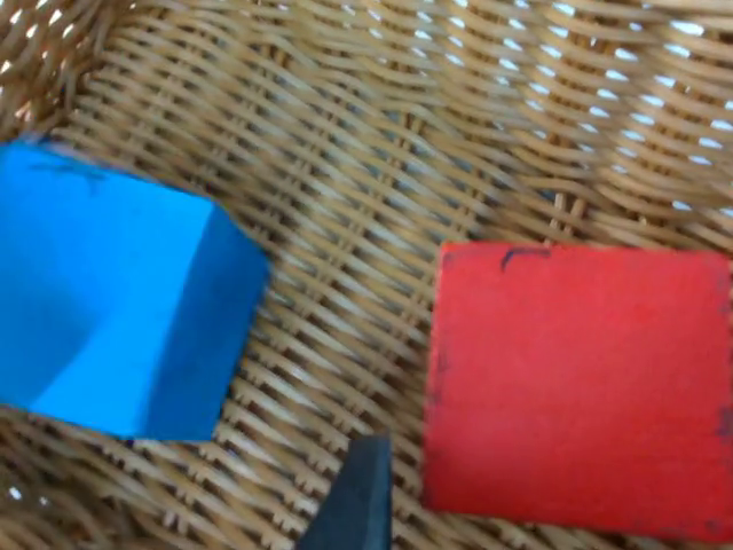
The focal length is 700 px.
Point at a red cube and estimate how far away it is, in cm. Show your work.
Pixel: (578, 384)
Edge pixels: (576, 526), (588, 247)
Size in pixels = sqrt((588 - 576)^2 + (526 - 247)^2) = 279 px
True size ≈ 4.7 cm
Distance from the camera = focal length * true size / size in pixels = 700 * 4.7 / 279 = 11.8 cm
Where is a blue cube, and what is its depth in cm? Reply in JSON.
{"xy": [116, 311], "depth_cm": 13.6}
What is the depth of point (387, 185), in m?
0.188
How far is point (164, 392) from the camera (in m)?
0.137
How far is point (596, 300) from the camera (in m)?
0.122
